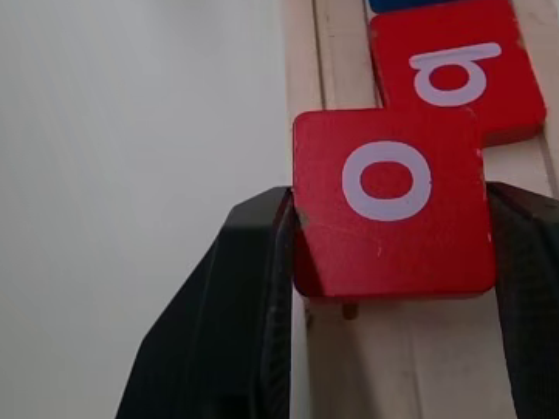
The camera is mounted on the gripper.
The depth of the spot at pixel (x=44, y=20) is 15 centimeters.
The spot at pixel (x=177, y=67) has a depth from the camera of 14 centimeters.
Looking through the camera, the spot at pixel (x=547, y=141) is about 13 centimeters away.
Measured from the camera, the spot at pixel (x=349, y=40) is 14 centimeters away.
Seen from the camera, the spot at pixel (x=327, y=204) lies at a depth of 10 centimeters.
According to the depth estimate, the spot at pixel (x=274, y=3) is 14 centimeters from the camera.
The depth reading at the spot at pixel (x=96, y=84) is 14 centimeters.
